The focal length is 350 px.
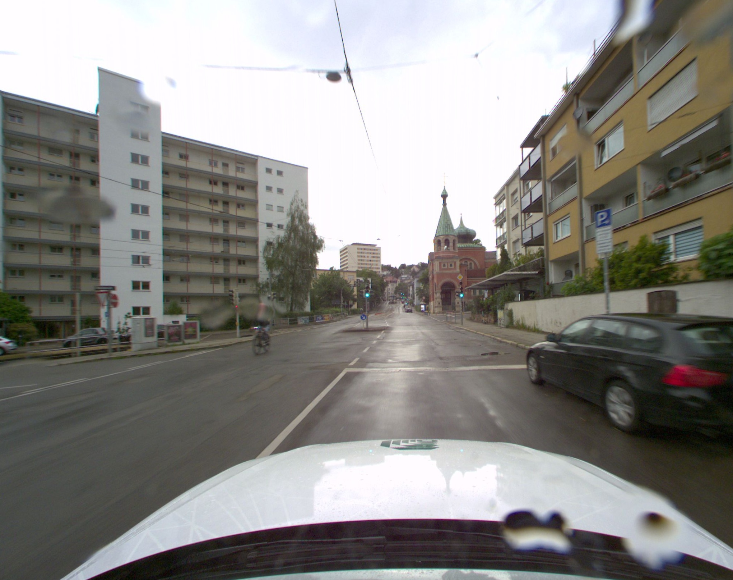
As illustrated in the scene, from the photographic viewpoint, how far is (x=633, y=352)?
3.68 meters

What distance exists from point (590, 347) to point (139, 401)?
7219 mm

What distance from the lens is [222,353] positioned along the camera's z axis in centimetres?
1346

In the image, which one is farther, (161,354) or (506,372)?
(161,354)

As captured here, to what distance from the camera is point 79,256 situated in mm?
44924

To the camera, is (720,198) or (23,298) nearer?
(720,198)

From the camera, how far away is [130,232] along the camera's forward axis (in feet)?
134

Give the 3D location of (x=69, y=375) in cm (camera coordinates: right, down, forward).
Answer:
(-805, 234, 1045)

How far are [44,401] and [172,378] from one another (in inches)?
84.7

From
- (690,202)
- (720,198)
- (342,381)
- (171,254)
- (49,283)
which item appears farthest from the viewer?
(171,254)

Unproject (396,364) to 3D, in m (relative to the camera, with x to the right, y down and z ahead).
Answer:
(0.85, 1.96, 9.20)

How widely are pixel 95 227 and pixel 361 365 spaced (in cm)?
4957

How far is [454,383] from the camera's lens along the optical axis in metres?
6.67

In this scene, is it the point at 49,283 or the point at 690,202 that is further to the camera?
the point at 49,283

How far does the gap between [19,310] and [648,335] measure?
50448 mm

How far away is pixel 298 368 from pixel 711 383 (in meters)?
7.85

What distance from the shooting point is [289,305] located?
46997mm

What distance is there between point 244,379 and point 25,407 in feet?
10.9

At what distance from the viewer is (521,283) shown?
2797 centimetres

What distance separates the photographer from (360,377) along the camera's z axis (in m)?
7.39

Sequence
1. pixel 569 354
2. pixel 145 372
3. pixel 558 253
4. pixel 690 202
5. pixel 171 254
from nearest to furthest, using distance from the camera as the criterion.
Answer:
pixel 569 354 < pixel 145 372 < pixel 690 202 < pixel 558 253 < pixel 171 254

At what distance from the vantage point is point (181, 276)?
1963 inches

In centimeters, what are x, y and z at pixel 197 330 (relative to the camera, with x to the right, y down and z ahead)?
(-931, 229, 2063)
